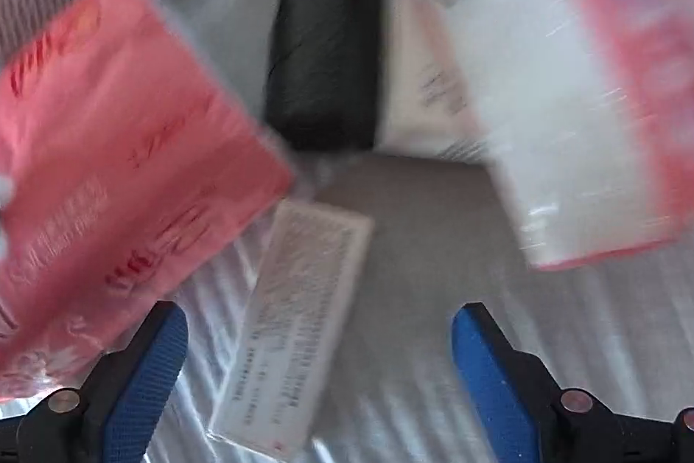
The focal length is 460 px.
1. If the gripper fingers can only open to 10 mm, is the small flat white packet seen at (299, 333) narrow enough to fit between them? Answer yes or no.
No
2. In the image, is the small flat white packet seen at (299, 333) up or down from the black roll seen at (320, 0)?
Down
